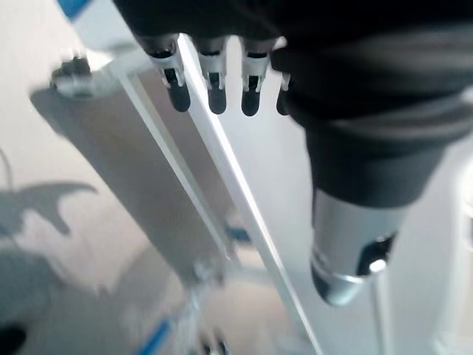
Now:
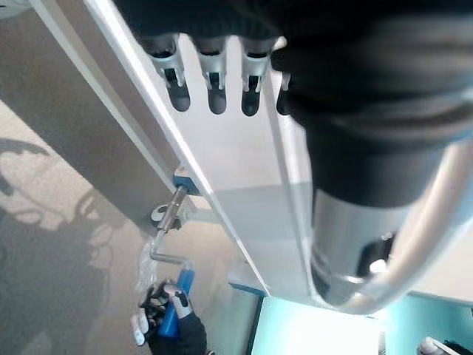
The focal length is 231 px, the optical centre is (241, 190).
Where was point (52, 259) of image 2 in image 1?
[102, 309]
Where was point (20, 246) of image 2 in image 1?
[77, 293]
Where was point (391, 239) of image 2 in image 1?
on the gripper
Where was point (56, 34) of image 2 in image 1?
[138, 108]
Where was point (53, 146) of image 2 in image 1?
[120, 199]
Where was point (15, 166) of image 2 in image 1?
[87, 216]
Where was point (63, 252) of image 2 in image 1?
[113, 302]
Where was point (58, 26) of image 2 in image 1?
[140, 102]
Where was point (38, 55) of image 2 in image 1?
[119, 126]
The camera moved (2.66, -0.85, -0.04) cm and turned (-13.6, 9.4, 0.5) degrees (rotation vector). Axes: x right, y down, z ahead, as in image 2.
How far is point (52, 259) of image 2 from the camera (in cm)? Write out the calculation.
Same point in image 1: (102, 309)
Lens distortion: small
Without the rotation = (102, 309) rotated by (13.6, -9.4, -0.5) degrees = (62, 257)
Parallax in x = 62 - 52 = 10 px
Pixels from centre = 62 - 241 = -179 px
Depth = (focal length * move right - pixels from centre * move ahead) / parallax = (231 * 2.66 - (-179) * (-0.04)) / 10 = (614.46 - 7.16) / 10 = 607.3 / 10 = 60.7 cm
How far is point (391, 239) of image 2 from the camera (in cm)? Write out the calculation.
Same point in image 1: it moves with the camera, so can't triangulate
Depth by eye: about 7.6 cm
